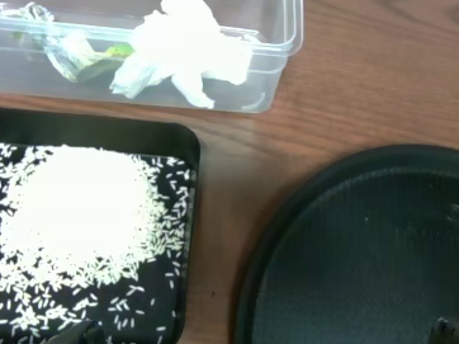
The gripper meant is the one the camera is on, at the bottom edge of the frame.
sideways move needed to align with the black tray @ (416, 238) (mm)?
To line the gripper up with the black tray @ (416, 238), it needs to move 134 millimeters right.
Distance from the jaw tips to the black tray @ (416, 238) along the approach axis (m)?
The approach depth from the fingertips to the black tray @ (416, 238) is about 0.247 meters.
